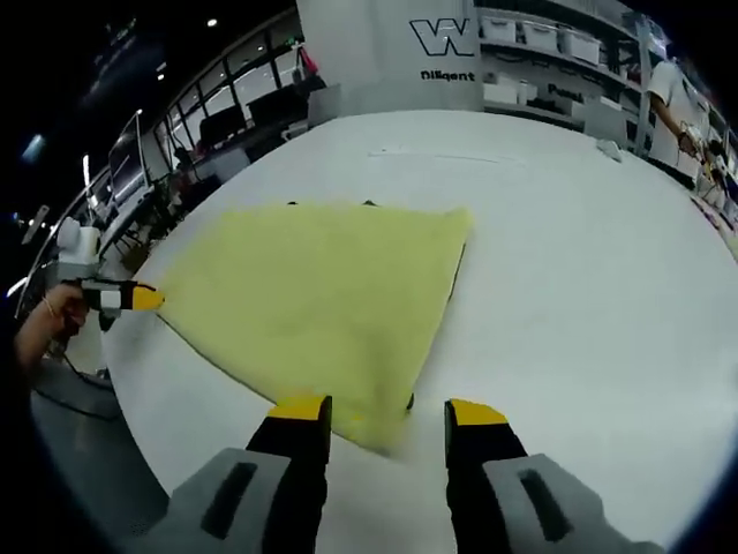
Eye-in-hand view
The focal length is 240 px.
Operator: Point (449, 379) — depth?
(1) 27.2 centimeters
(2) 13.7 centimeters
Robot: 2
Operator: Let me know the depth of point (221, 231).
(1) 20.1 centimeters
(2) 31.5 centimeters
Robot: 2
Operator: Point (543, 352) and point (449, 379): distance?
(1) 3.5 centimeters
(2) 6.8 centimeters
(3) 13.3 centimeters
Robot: 2
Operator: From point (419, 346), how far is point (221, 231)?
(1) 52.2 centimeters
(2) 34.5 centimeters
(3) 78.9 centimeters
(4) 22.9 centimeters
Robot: 2
